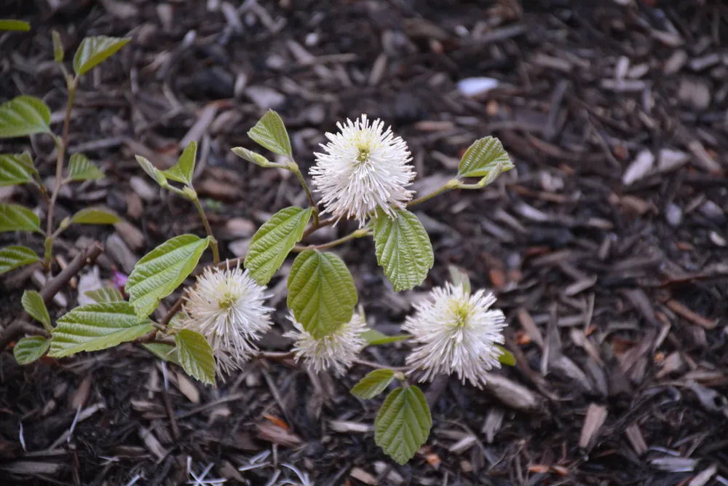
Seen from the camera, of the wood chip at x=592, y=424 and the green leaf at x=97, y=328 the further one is the wood chip.
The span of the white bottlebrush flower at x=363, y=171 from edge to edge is 39 mm.
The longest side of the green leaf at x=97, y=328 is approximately 38 mm.
